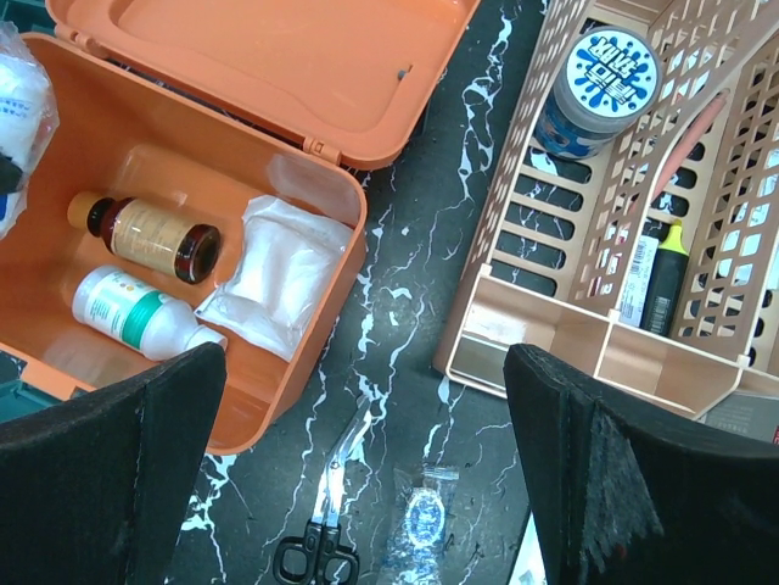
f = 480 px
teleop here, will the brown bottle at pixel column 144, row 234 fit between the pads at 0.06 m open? yes
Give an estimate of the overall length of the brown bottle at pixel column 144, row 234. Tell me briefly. The longest visible dimension of the brown bottle at pixel column 144, row 234 is 0.105 m.
